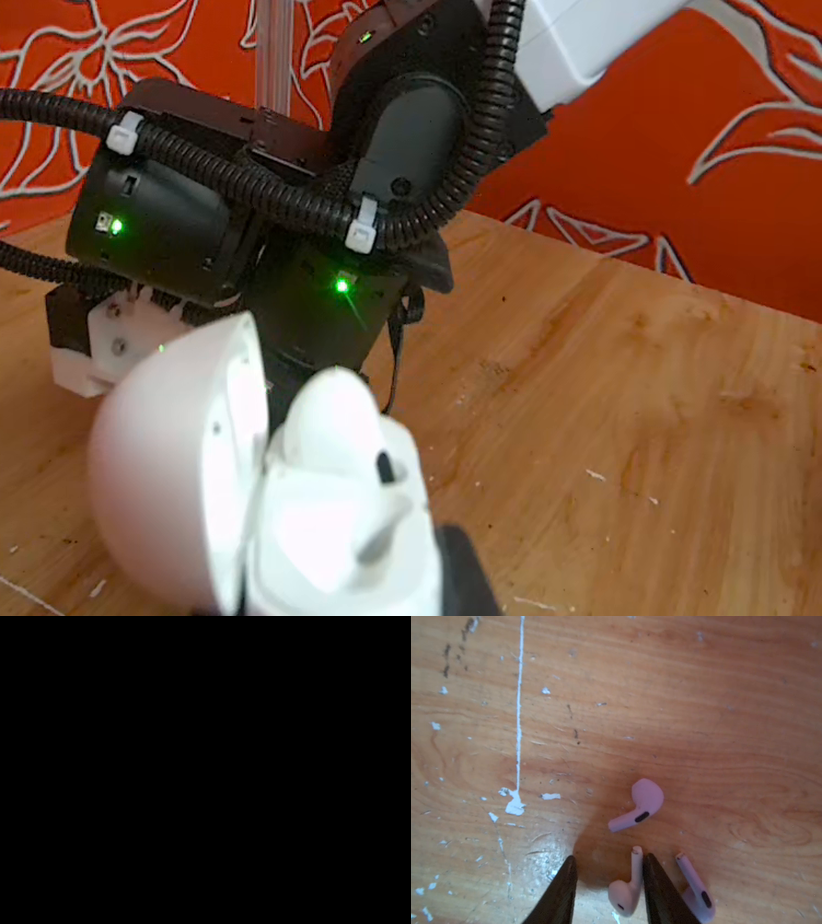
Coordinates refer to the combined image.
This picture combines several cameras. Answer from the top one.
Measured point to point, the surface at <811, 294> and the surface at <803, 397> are 8.1 inches apart.
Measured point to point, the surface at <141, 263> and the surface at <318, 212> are 2.7 inches apart.
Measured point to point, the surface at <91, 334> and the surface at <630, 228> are 23.9 inches apart.
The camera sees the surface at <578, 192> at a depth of 32.1 inches.
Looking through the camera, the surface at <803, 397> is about 22.9 inches away.
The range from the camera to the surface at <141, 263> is 10.2 inches.
